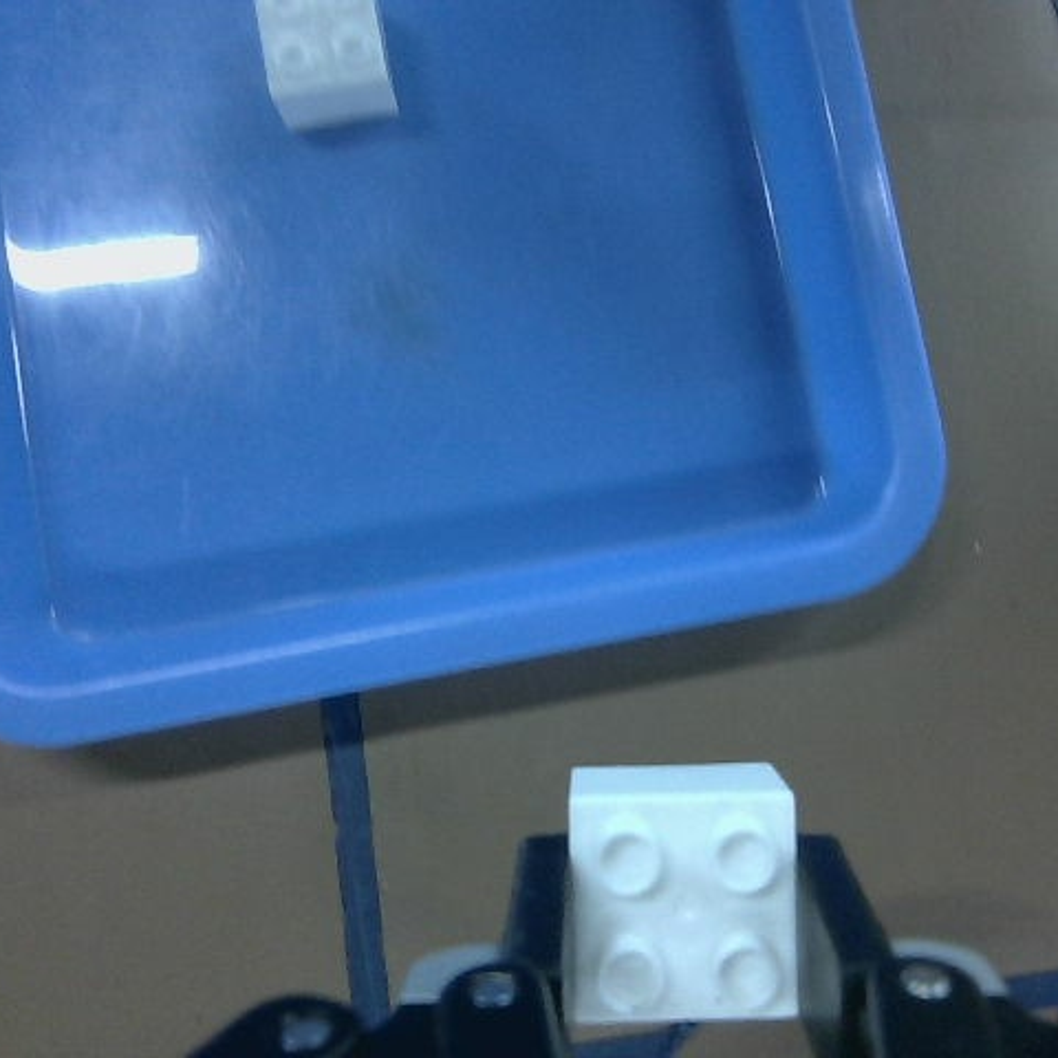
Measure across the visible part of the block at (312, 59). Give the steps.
Real size: about 3.2 cm
Endpoints: (267, 67), (384, 48)
Size in the image = sqrt((384 - 267)^2 + (67 - 48)^2) = 119 px
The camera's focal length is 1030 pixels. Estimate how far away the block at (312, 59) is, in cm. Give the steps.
Depth = focal length * real size / size in the image = 1030 * 3.2 / 119 = 27.7 cm
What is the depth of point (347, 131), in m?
0.294
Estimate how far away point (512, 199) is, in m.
0.294
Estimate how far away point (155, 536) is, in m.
0.280
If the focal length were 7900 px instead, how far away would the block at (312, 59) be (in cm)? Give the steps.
Depth = focal length * real size / size in the image = 7900 * 3.2 / 119 = 212.4 cm
